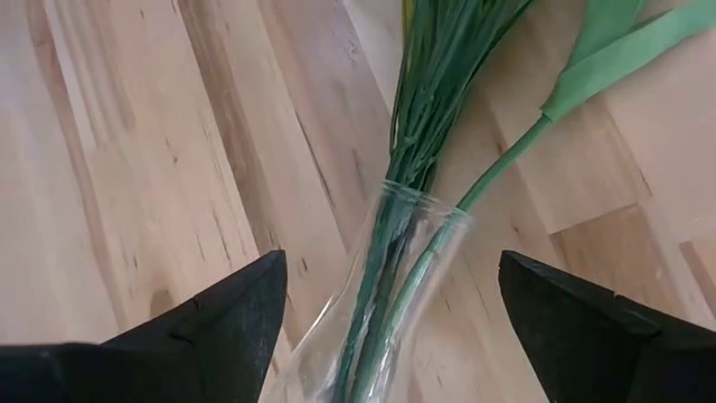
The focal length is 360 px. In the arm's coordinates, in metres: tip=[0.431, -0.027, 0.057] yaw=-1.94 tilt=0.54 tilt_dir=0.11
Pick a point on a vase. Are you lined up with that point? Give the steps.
Vase: at (351, 358)
Where the gripper would land: (422, 257)
Offset right in the picture ≈ -0.034 m
Offset up in the picture ≈ -0.048 m
Picture right, in the arm's axes = (cos(yaw), sin(yaw)) = (cos(-1.94), sin(-1.94)) = (-0.361, -0.933)
Picture up, in the arm's axes = (-sin(yaw), cos(yaw)) = (0.933, -0.361)
Move = offset right · picture right + offset up · picture up = -0.034 · (-0.361, -0.933) + (-0.048) · (0.933, -0.361) = (-0.033, 0.049) m
Goal = tip + move = (0.431, -0.027) + (-0.033, 0.049) = (0.398, 0.022) m
Distance to move = √((-0.033)² + 0.049²) = 0.059 m
Lined up (within 0.02 m)? 0.059 ≥ 0.02, so no
